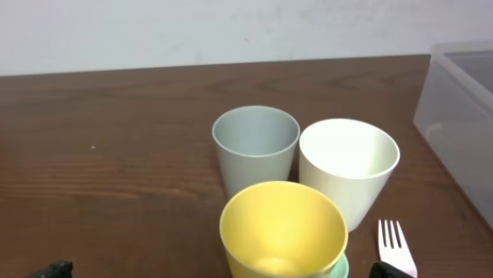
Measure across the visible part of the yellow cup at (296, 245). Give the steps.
Actual size ≈ 7.3 cm
Opposite edges: (230, 266), (347, 229)
Apparent size = √((347 - 230)² + (266 - 229)²) = 123 px
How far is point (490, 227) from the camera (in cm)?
27.4
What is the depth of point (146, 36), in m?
0.552
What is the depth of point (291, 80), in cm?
51.5
